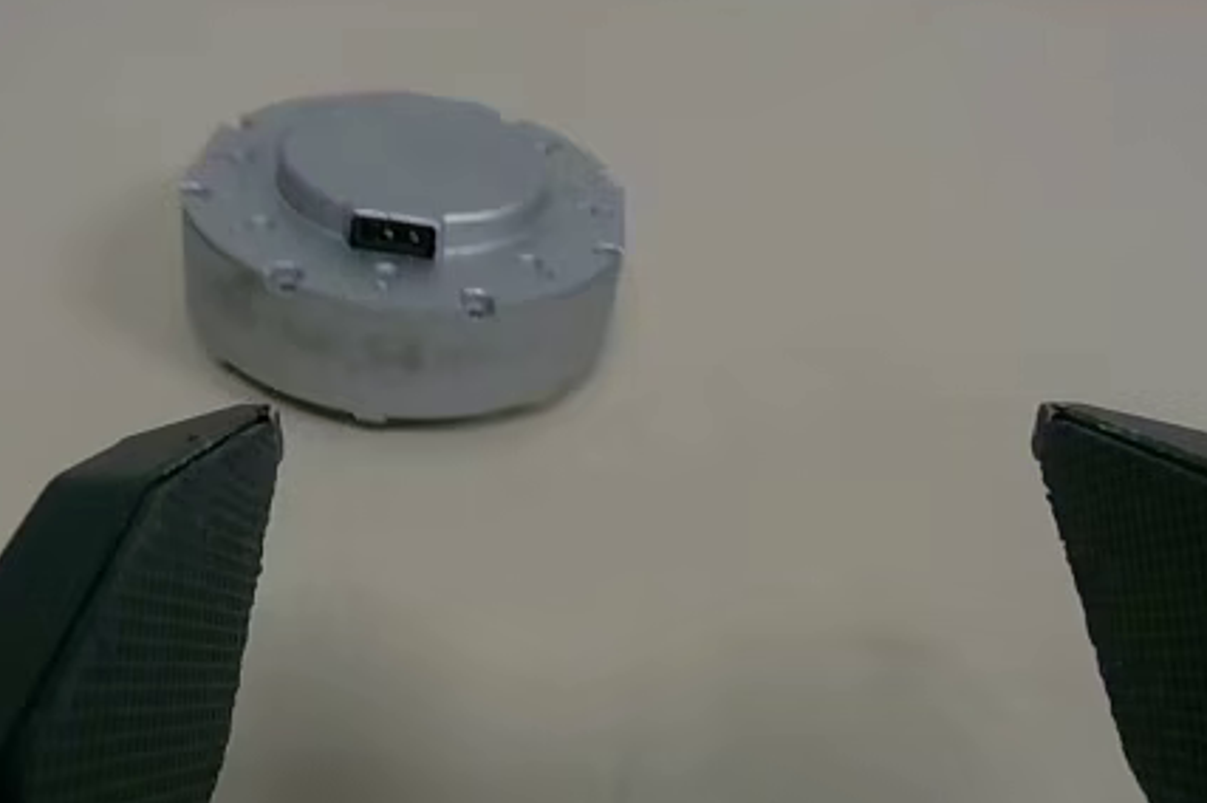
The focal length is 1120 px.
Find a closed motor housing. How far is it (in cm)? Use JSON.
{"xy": [402, 255], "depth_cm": 19.2}
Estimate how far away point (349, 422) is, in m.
0.199
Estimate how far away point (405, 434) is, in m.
0.200
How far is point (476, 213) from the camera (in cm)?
19.5
